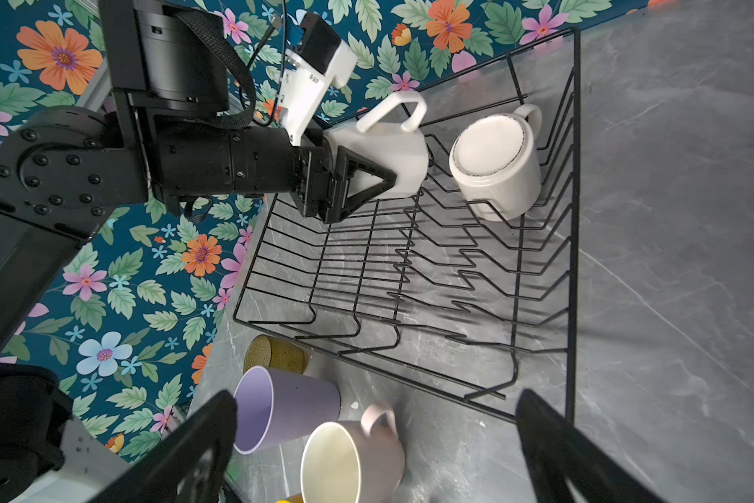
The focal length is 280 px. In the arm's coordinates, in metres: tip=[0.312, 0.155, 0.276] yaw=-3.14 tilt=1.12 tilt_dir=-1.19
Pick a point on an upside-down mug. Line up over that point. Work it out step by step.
Upside-down mug: pixel (495, 160)
Going straight down, the gripper lands at: (533, 418)
Offset right in the image ≈ 0.042 m (measured in the arm's xy plane; from this camera angle, the point appears left of the landing spot)
Offset up in the image ≈ 0.202 m
Image right, in the arm's axes = (cos(yaw), sin(yaw)) = (cos(-3.14), sin(-3.14)) = (-1.000, -0.002)
Image up, in the arm's axes = (-sin(yaw), cos(yaw)) = (0.002, -1.000)
Move = offset right · image right + offset up · image up = 0.042 · (-1.000, -0.002) + 0.202 · (0.002, -1.000) = (-0.042, -0.202) m
Target = tip + move = (0.312, 0.155) + (-0.042, -0.202) = (0.270, -0.047) m
Length of the move = √((-0.042)² + (-0.202)²) = 0.206 m
Already lined up (within 0.02 m)? 0.206 ≥ 0.02, so no
